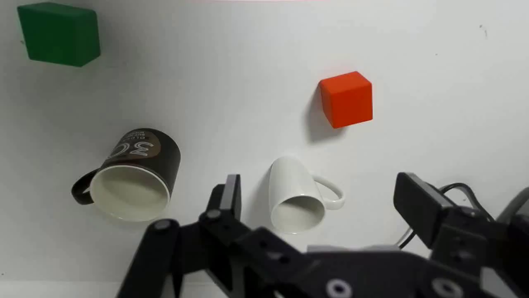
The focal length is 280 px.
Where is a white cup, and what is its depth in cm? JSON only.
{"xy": [298, 204], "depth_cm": 40.7}
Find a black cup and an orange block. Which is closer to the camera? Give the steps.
Black cup: at (131, 183), depth ≈ 39.8 cm
Orange block: at (346, 88), depth ≈ 32.7 cm
Compare the depths: 32.7 < 39.8
Answer: orange block
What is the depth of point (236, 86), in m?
0.37
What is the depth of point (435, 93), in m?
0.39
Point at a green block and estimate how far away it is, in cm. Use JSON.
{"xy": [59, 26], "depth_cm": 26.9}
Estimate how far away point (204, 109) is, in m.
0.38
